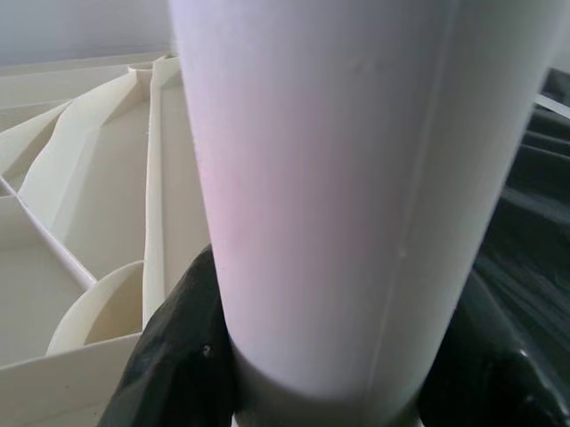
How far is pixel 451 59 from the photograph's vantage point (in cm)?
4.1

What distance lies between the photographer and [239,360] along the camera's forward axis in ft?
0.200

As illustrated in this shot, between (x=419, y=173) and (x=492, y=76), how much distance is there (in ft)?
0.046

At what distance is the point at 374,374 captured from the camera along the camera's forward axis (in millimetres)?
53

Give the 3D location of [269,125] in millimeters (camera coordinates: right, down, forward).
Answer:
(-2, -11, 46)

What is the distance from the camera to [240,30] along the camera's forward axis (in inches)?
1.64

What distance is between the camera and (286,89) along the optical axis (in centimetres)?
4.3

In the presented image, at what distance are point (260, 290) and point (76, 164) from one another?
225 mm

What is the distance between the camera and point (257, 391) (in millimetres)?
60

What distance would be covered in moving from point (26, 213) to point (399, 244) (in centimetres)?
17.2

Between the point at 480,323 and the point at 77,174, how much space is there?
22.9cm

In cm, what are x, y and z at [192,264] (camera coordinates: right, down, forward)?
(-1.8, 1.1, 7.1)

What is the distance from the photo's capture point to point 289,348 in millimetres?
53

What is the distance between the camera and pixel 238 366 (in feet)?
0.202

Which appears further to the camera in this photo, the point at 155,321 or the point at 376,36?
the point at 155,321

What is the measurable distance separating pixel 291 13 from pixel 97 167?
22.0 centimetres

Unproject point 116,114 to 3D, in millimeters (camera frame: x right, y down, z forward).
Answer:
(-143, -81, 302)

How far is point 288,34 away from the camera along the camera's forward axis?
0.040 metres

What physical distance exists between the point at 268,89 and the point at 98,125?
28.4 cm

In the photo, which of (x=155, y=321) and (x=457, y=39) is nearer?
(x=457, y=39)
